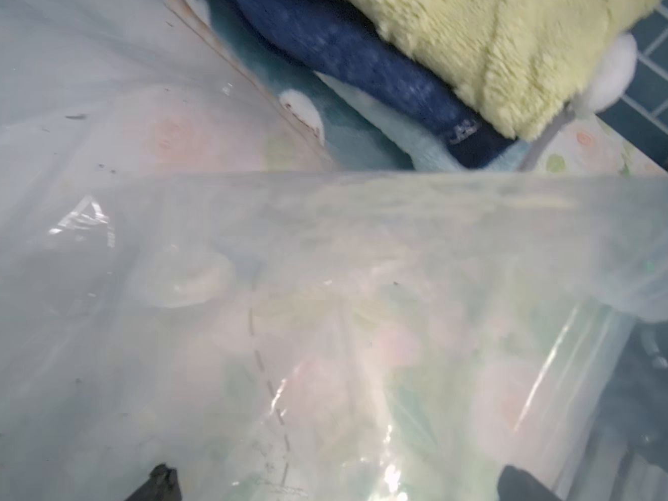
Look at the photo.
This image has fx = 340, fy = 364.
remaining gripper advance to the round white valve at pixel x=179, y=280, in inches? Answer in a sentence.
The forward offset of the round white valve at pixel x=179, y=280 from the gripper's fingertips along the gripper's pointing direction is 6 inches.
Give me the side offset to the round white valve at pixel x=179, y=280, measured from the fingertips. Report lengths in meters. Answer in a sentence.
The lateral offset of the round white valve at pixel x=179, y=280 from the gripper fingertips is 0.11 meters to the left.
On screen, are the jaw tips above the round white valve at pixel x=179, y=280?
No.
